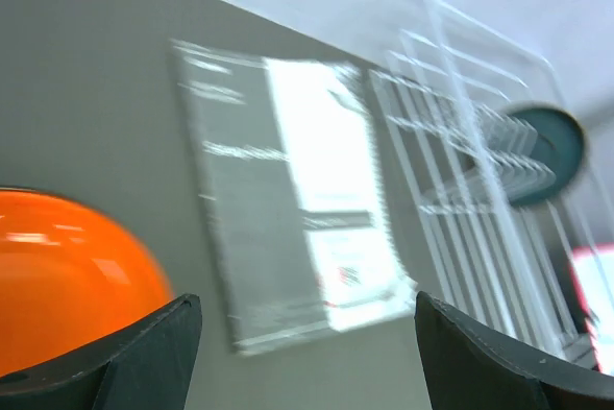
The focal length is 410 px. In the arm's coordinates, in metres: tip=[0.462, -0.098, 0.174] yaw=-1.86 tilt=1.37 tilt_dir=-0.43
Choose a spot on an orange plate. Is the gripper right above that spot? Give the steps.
Orange plate: at (58, 276)
Going straight down, the gripper lands at: (171, 365)
Gap right in the picture ≈ -0.076 m
Gap up in the picture ≈ 0.038 m
Picture right, in the arm's axes = (cos(yaw), sin(yaw)) = (cos(-1.86), sin(-1.86)) = (-0.285, -0.958)
Picture up, in the arm's axes = (-sin(yaw), cos(yaw)) = (0.958, -0.285)
Move = gap right × picture right + gap up × picture up = -0.076 × (-0.285, -0.958) + 0.038 × (0.958, -0.285) = (0.058, 0.062) m
Goal = tip + move = (0.462, -0.098) + (0.058, 0.062) = (0.520, -0.036) m
Length of the move = √(0.058² + 0.062²) = 0.085 m
Lined up (within 0.02 m)? 0.085 ≥ 0.02, so no
